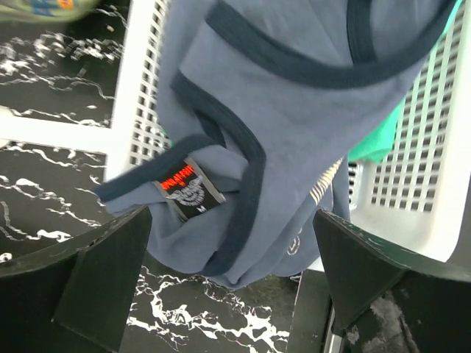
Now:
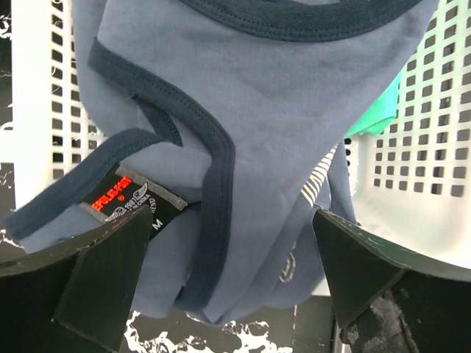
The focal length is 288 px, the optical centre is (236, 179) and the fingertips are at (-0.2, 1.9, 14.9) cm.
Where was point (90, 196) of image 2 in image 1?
[162, 177]
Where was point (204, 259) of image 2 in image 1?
[235, 231]
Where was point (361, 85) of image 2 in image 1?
[360, 121]
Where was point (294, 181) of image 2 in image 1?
[305, 183]
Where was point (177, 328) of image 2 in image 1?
[195, 303]
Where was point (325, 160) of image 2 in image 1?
[329, 172]
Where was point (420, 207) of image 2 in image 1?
[403, 219]
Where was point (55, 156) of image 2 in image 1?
[132, 147]
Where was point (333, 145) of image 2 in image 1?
[335, 161]
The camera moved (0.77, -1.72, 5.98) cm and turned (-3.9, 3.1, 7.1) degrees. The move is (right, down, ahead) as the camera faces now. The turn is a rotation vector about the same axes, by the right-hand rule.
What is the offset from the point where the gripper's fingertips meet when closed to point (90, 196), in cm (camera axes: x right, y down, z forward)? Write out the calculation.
Same point in image 1: (162, 177)
Lens distortion: small
Without the rotation = (162, 177) rotated by (3.9, -3.1, -7.1) degrees = (144, 168)
Disparity in x = 144 − 90 = 54 px
Pixels from centre = 144 − 236 = -92 px
Depth = (focal length × move right − pixels from centre × move ahead) / disparity = (288 × 0.77 − (-92) × 5.98) / 54 = (221.76 − (-550.16)) / 54 = 771.92 / 54 = 14.3 cm
Right of the camera = (x − centre x) × depth / focal length = (90 − 236) × 14.3 / 288 = -7.2 cm
Down from the camera = (y − centre y) × depth / focal length = (196 − 179) × 14.3 / 288 = 0.8 cm
From the fingertips = (right, down, depth) − fingertips = (-7.2, 0.8, 14.3) − (-0.2, 1.9, 14.9) = (-7.0, -1.1, -0.6) cm
Between the fingers? no
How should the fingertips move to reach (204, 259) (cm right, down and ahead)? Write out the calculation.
Same point in image 1: (235, 231)
Lens distortion: small
Without the rotation = (235, 231) rotated by (3.9, -3.1, -7.1) degrees = (225, 212)
Disparity in y = 212 − 259 = -47 px
Pixels from centre = 212 − 179 = 33 px
Depth = (focal length × move down − pixels from centre × move ahead) / disparity = (288 × (-1.72) − 33 × 5.98) / (-47) = (-495.36 − 197.34) / (-47) = -692.7 / (-47) = 14.7 cm
Right of the camera = (x − centre x) × depth / focal length = (204 − 236) × 14.7 / 288 = -1.6 cm
Down from the camera = (y − centre y) × depth / focal length = (259 − 179) × 14.7 / 288 = 4.1 cm
From the fingertips = (right, down, depth) − fingertips = (-1.6, 4.1, 14.7) − (-0.2, 1.9, 14.9) = (-1.4, 2.2, -0.2) cm
Between the fingers? maybe
